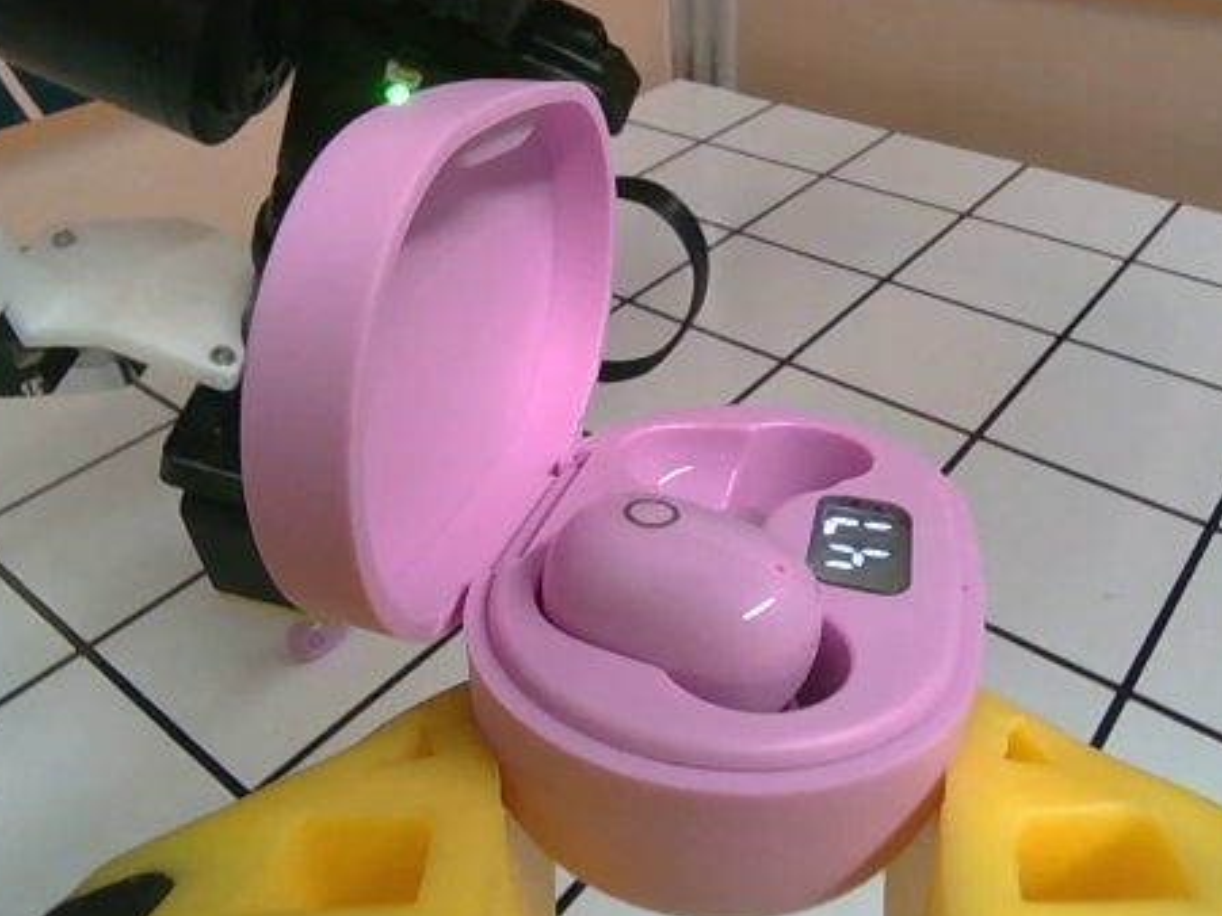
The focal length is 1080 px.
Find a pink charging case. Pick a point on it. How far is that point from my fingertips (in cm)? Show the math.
Where the fingertips would meet: at (707, 762), depth: about 9.4 cm
Pink charging case: at (434, 291), depth: about 9.4 cm
Forward = object depth - fingertip depth = 9.4 - 9.4 = 0.0 cm
Right of the fingertips: about -2.4 cm
Down from the fingertips: about -4.1 cm
Distance = sqrt(forward^2 + right^2 + down^2) = sqrt(0.0^2 + (-2.4)^2 + (-4.1)^2) = 4.8 cm
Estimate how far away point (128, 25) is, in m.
0.210
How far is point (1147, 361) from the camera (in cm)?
51.7
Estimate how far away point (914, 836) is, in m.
0.074
